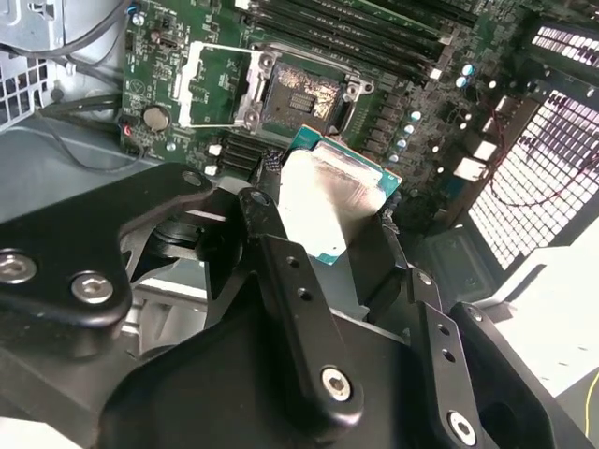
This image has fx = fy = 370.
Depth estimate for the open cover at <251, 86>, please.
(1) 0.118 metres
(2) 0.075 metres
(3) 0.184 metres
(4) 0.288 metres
4

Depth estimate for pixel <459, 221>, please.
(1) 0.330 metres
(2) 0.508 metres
1

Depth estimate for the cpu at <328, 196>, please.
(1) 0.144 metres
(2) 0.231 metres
1

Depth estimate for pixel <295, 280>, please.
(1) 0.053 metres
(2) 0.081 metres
2

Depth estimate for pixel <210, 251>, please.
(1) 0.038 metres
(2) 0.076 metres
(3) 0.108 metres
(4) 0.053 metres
3

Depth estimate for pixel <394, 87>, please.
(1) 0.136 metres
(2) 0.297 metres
2

